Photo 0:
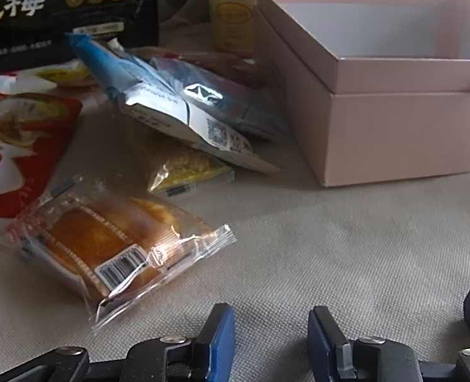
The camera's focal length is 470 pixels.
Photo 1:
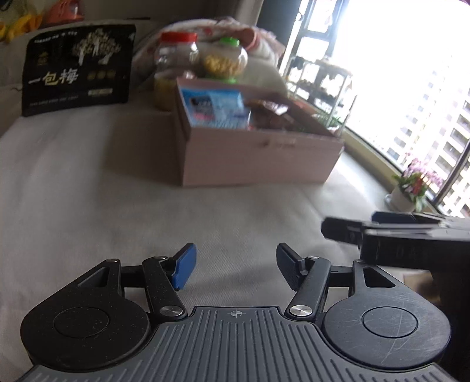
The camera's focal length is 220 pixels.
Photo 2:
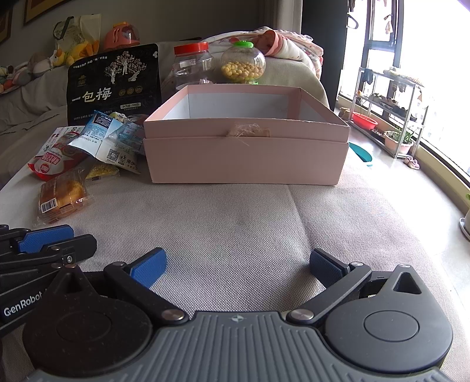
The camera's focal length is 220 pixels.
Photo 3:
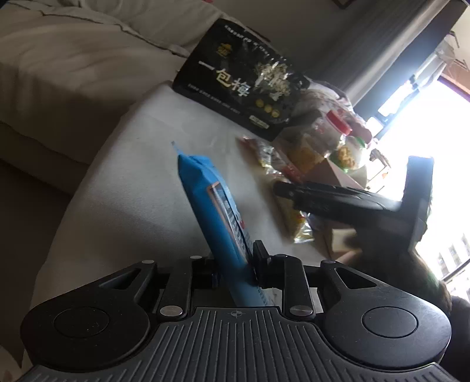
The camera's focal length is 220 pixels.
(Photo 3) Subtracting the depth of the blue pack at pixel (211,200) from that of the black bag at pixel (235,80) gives 26.7 centimeters.
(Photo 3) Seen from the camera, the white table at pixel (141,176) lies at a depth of 19.7 centimeters.
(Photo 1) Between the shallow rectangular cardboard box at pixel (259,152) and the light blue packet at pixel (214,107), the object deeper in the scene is the light blue packet.
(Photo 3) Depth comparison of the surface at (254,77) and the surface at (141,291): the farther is the surface at (254,77).
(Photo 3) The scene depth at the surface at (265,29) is 92.6 centimeters.
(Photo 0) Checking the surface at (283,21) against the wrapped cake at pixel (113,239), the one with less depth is the wrapped cake at pixel (113,239).
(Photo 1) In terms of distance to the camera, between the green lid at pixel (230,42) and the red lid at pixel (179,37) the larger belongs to the green lid.
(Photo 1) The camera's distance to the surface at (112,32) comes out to 28.0 centimeters.
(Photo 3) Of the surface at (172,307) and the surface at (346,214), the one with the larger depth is the surface at (346,214).
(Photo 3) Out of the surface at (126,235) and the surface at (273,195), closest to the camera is the surface at (126,235).
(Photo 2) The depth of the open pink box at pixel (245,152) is 20.1 centimeters.
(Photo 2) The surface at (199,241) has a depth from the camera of 16.5 centimeters.
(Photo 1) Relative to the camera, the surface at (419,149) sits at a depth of 163.5 centimeters.
